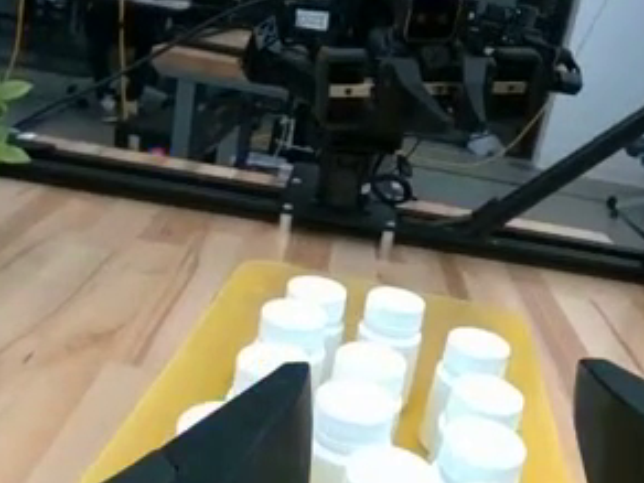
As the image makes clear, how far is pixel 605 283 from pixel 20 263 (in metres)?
0.565

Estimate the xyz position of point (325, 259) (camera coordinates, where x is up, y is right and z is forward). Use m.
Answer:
(-0.017, 0.005, 0.686)

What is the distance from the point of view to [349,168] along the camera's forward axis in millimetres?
744

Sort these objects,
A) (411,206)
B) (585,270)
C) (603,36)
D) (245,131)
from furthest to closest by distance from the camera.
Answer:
1. (603,36)
2. (245,131)
3. (411,206)
4. (585,270)

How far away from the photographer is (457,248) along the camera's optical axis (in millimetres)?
762

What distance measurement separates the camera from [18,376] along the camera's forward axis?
425 mm

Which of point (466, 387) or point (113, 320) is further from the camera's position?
point (113, 320)

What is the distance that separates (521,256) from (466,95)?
25.5 cm

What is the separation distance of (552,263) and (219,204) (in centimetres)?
36.4

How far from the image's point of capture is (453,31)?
0.583 meters

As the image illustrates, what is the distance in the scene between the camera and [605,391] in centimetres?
8.9

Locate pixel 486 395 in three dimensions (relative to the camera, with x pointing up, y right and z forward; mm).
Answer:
(-74, 79, 335)

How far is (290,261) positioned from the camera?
0.665m

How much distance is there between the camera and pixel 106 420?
397 mm

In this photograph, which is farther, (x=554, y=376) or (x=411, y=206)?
(x=411, y=206)

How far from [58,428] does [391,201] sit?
18.61 inches

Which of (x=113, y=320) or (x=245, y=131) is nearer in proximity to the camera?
(x=113, y=320)

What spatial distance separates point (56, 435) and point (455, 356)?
21.4 centimetres

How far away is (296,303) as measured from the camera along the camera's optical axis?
1.329ft

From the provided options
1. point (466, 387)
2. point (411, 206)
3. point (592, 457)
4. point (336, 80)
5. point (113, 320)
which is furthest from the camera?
point (411, 206)

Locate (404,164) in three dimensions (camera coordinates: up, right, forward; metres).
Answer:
(0.084, 0.092, 0.779)

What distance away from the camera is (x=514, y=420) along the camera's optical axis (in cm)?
32.6

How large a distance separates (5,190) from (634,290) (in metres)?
0.651
